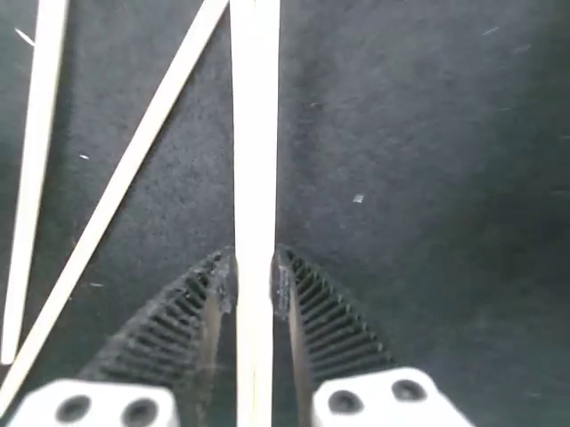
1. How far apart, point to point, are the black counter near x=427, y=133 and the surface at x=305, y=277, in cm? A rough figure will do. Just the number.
8
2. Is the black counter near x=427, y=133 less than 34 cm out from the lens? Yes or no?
yes
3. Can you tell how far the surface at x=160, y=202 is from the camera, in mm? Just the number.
156
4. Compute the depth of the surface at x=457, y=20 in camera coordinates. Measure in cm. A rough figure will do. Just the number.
15
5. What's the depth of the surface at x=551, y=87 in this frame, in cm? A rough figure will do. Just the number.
15
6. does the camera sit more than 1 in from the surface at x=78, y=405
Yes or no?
yes
